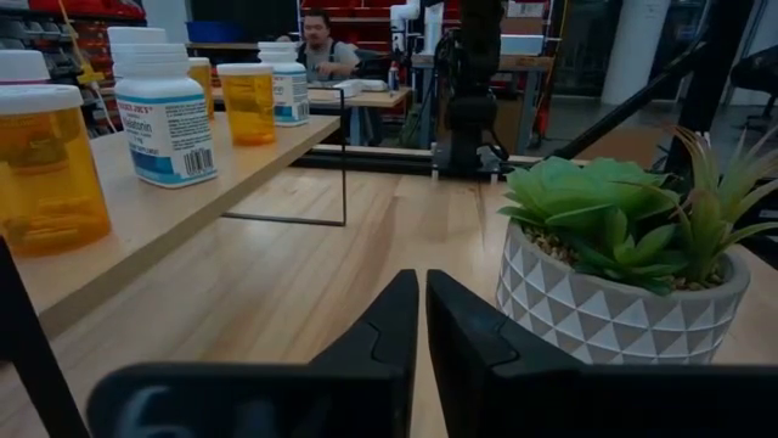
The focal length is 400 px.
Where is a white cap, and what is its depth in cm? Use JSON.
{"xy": [22, 62], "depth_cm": 15.7}
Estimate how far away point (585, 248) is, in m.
0.208
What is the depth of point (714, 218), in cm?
19.6
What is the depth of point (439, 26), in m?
2.417
